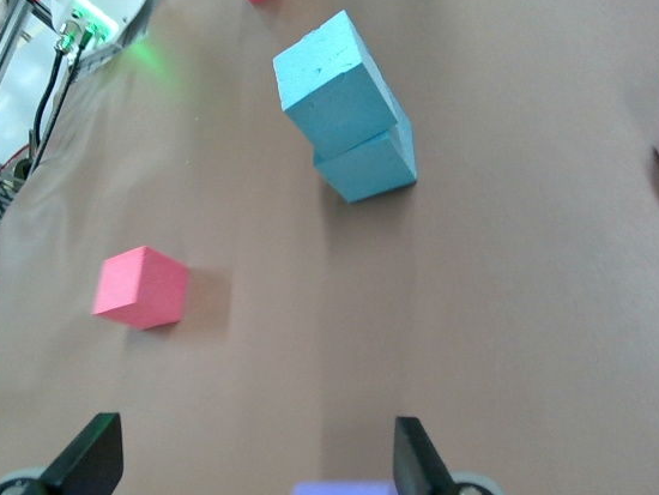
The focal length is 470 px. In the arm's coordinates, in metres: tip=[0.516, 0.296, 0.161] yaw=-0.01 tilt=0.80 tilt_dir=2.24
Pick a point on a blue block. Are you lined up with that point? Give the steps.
Blue block: pixel (333, 90)
Spot straight below the gripper: (422, 453)
Offset right in the picture ≈ 0.011 m (measured parallel to the ground, though from here the point appears left of the landing spot)
Offset up in the picture ≈ 0.207 m
Picture right, in the arm's axes = (cos(yaw), sin(yaw)) = (cos(-0.01), sin(-0.01)) = (1.000, -0.010)
Picture up, in the arm's axes = (-sin(yaw), cos(yaw)) = (0.010, 1.000)
Move = offset right · picture right + offset up · picture up = 0.011 · (1.000, -0.010) + 0.207 · (0.010, 1.000) = (0.013, 0.207) m
Goal = tip + move = (0.516, 0.296) + (0.013, 0.207) = (0.529, 0.503) m
Length of the move = √(0.013² + 0.207²) = 0.207 m
Lined up (within 0.02 m)? 0.207 ≥ 0.02, so no
